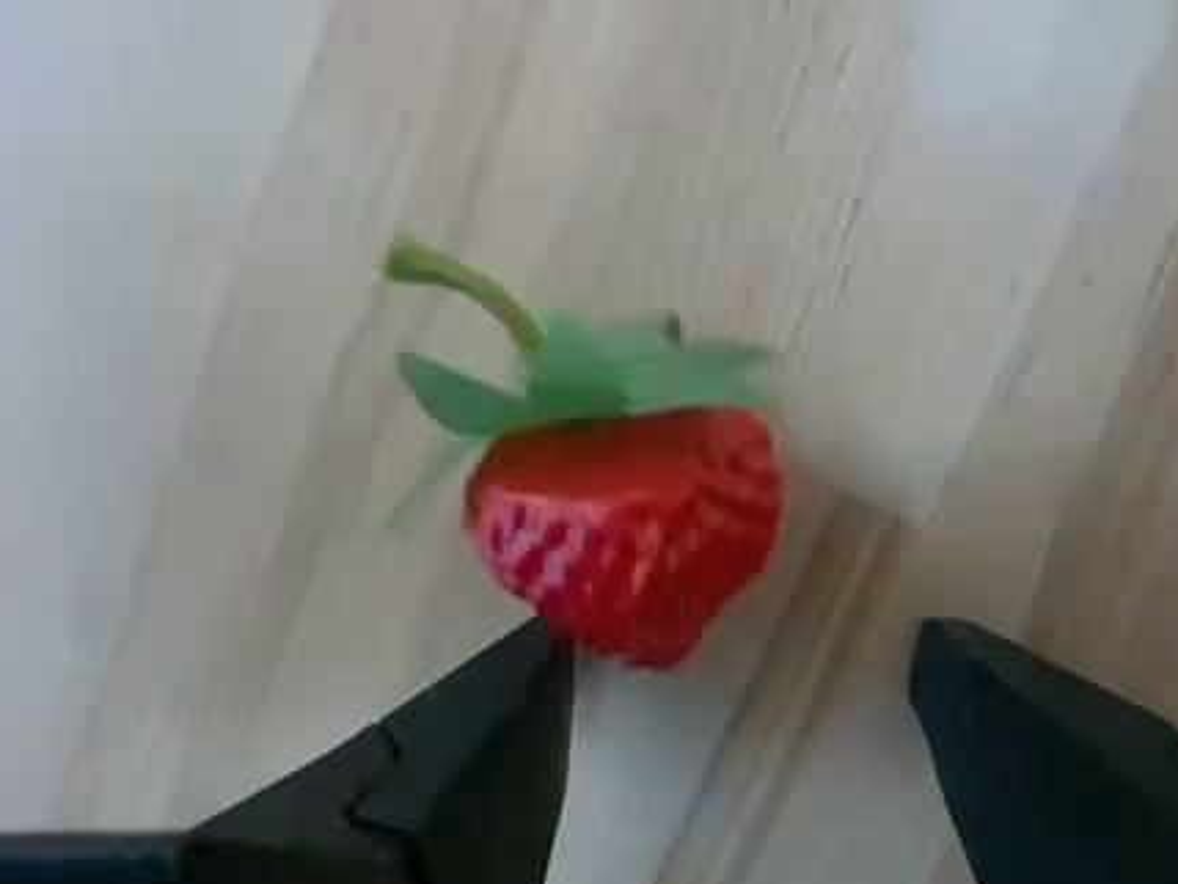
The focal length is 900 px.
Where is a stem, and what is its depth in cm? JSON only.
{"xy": [419, 262], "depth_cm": 10.2}
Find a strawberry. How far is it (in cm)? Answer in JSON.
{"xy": [628, 483], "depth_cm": 8.7}
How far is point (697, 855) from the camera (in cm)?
11.1
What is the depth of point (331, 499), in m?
0.11
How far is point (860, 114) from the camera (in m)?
0.10
